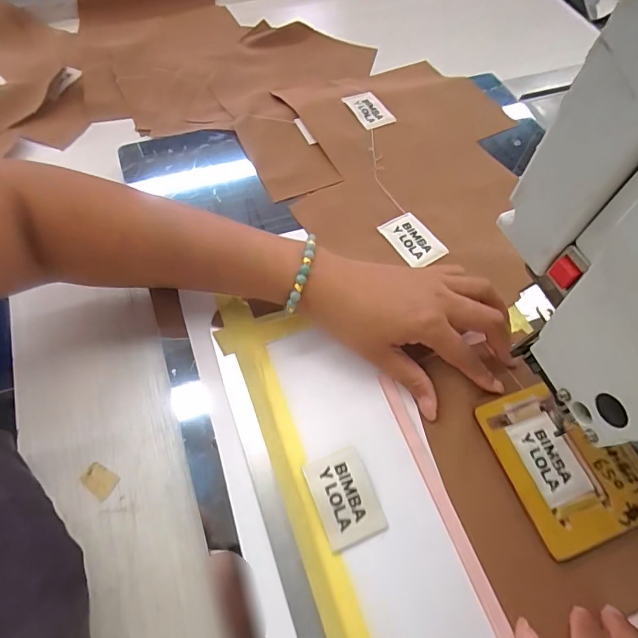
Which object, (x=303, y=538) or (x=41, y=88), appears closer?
(x=303, y=538)

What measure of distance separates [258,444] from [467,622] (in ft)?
0.577

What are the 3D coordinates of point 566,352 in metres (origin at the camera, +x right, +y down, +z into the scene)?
(0.133, 0.018, 0.234)

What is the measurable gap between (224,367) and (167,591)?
0.153m

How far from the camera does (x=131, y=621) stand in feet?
0.885

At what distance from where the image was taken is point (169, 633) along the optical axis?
0.271 metres

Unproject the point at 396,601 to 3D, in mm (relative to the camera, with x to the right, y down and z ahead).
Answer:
(47, 171, 264)

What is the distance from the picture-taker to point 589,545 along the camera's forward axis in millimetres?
279

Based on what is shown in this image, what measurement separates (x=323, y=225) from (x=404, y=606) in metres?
0.309

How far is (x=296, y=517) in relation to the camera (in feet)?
0.934

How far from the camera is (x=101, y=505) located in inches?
11.78

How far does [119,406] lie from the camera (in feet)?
1.118

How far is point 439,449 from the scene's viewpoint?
310 mm

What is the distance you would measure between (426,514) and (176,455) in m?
0.182

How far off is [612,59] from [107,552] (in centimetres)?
37.6

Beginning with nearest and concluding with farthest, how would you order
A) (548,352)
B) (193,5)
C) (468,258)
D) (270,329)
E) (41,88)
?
(548,352)
(270,329)
(468,258)
(41,88)
(193,5)

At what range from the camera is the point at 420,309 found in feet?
0.979

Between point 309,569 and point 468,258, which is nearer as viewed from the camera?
point 309,569

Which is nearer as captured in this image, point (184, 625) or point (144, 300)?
point (184, 625)

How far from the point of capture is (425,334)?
0.301 m

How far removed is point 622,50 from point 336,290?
19.5cm

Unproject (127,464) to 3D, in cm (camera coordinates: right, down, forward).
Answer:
(-14.0, 10.6, 31.8)

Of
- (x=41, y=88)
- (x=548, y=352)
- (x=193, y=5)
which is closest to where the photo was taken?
(x=548, y=352)
